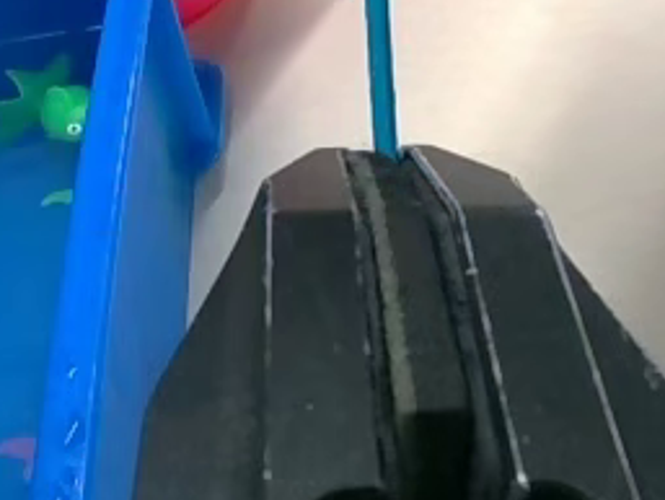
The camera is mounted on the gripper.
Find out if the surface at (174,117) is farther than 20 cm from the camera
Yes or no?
Yes.
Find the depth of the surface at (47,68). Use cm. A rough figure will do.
Roughly 31 cm.
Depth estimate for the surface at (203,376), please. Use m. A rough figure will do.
Roughly 0.06 m.
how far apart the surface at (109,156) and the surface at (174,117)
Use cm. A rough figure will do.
Roughly 6 cm.
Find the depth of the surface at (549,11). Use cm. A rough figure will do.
Roughly 35 cm.
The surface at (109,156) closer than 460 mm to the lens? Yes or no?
Yes.
